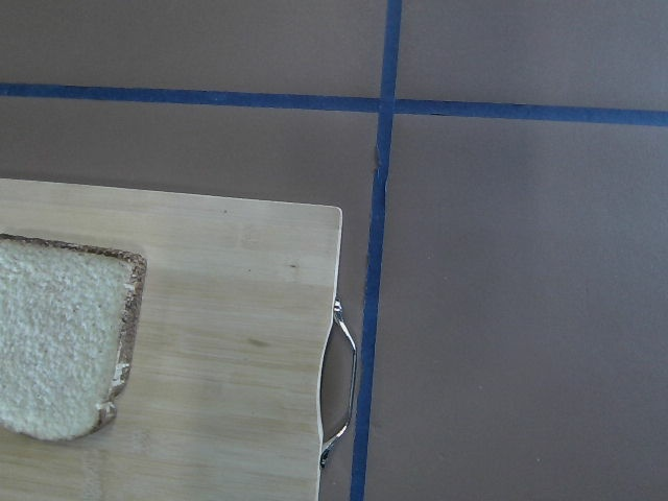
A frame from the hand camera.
What distance separates point (327, 478) from the camera?
1: 0.187m
2: 0.343m
2
Give me the depth of point (545, 16).
1: 0.202m
2: 0.334m
3: 0.074m
4: 0.122m
2
How far off is point (631, 377) from whoever took this picture?
1: 0.328m
2: 0.178m
1
Range to point (389, 327)?
1: 0.342m
2: 0.244m
1
what is distance between point (389, 327) and point (545, 16)
1: 0.242m
2: 0.144m
1
What's the distance to point (431, 447) from the camera position?
1: 0.705m
2: 0.339m
3: 1.470m
2
Let me know the depth of point (582, 406).
1: 0.330m
2: 0.551m
1
